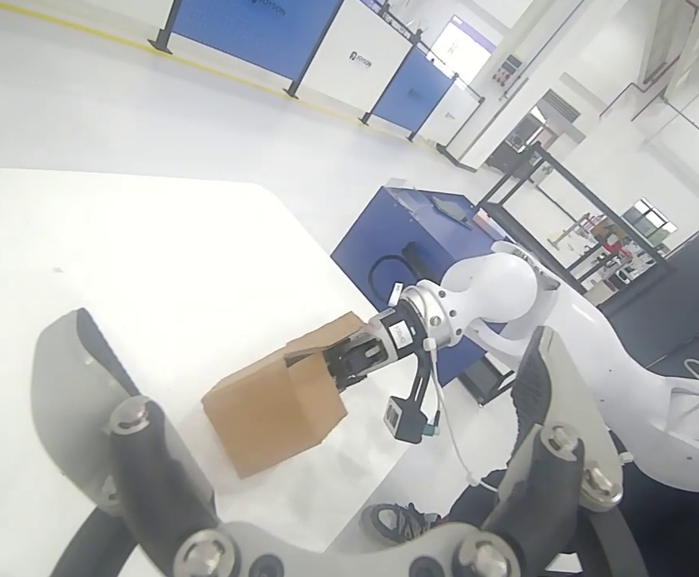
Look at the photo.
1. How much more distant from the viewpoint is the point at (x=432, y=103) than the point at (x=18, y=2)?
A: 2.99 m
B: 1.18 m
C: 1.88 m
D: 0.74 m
A
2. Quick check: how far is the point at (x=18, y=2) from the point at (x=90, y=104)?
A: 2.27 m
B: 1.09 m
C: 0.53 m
B
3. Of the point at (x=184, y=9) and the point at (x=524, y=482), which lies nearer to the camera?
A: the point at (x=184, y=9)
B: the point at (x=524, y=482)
B
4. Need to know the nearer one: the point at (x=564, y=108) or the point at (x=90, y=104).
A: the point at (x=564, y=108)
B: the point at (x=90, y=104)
B
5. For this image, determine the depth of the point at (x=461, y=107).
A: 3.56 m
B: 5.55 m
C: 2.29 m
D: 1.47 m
B
